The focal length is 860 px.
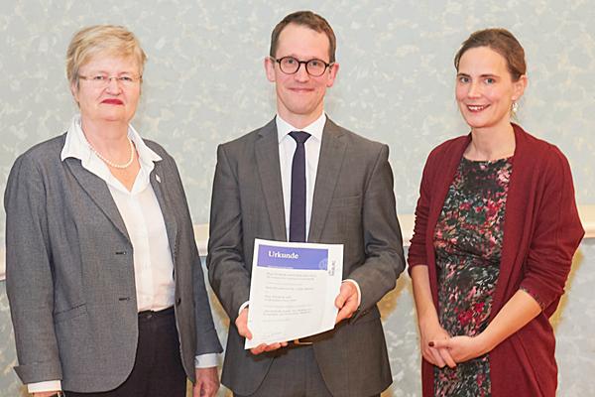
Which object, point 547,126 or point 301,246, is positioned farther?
point 547,126

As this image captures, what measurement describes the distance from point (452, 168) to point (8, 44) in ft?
6.38

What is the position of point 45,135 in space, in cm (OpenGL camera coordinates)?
(-106, 26, -358)

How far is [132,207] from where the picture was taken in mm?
2451

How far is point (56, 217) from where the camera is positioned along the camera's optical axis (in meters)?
2.34

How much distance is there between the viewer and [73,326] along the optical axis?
7.70 ft

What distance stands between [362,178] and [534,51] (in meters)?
1.78

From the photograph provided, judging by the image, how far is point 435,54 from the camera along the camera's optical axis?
12.8 feet

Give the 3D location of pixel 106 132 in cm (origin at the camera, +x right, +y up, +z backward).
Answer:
(-55, 19, -246)

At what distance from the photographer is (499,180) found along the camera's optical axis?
2496 mm

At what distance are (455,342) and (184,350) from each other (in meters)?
0.79

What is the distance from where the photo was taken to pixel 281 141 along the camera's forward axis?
2582 millimetres

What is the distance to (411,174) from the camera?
396cm

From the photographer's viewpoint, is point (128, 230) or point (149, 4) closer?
point (128, 230)

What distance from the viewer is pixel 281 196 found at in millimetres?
2510

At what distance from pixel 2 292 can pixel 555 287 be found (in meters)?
2.06

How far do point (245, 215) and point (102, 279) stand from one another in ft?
1.49

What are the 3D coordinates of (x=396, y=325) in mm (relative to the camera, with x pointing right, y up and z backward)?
(415, -532, -3605)

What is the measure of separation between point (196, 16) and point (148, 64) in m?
0.29

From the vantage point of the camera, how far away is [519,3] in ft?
12.8

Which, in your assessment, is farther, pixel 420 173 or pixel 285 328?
pixel 420 173
